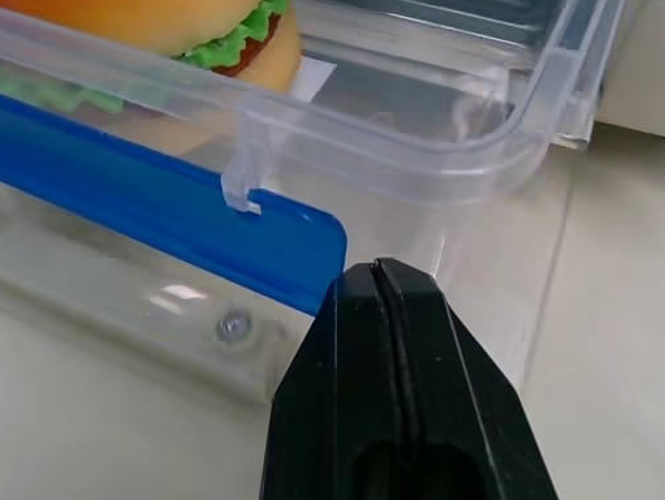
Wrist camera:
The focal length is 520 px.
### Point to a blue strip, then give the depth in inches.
x=137, y=218, 4.5 inches

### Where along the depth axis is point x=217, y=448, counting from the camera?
5.7 inches.

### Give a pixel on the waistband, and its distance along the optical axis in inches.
Not in this picture.

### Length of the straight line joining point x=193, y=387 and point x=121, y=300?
1.6 inches.

